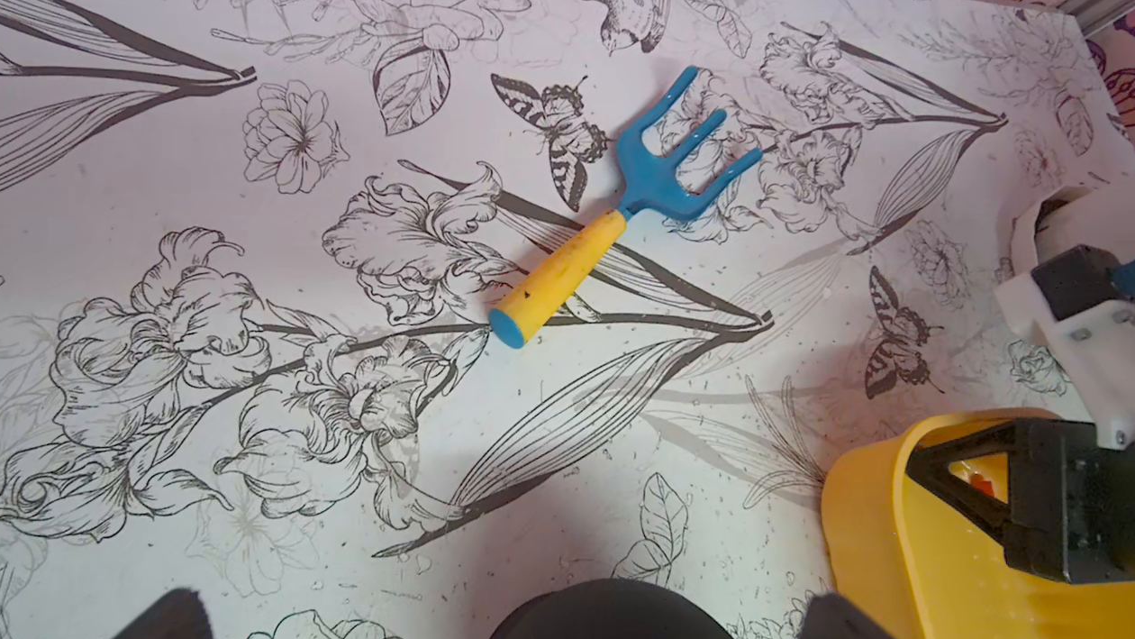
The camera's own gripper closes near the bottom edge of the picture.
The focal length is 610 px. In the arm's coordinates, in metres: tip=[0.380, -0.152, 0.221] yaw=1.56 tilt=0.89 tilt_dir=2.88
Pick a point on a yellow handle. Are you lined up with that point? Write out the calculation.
Yellow handle: at (608, 221)
Where the gripper would land if lowered straight down: (376, 576)
Gap right in the picture ~ 0.118 m
Gap up in the picture ~ 0.177 m
Picture right, in the arm's axes = (cos(yaw), sin(yaw)) = (cos(1.56), sin(1.56)) = (0.011, 1.000)
Picture up, in the arm's axes = (-sin(yaw), cos(yaw)) = (-1.000, 0.011)
Move = gap right * picture right + gap up * picture up = 0.118 * (0.011, 1.000) + 0.177 * (-1.000, 0.011) = (-0.176, 0.120) m
Goal = tip + move = (0.380, -0.152) + (-0.176, 0.120) = (0.204, -0.032) m
Length of the move = sqrt((-0.176)**2 + 0.120**2) = 0.213 m
Lined up (within 0.02 m)? 0.213 >= 0.02, so no
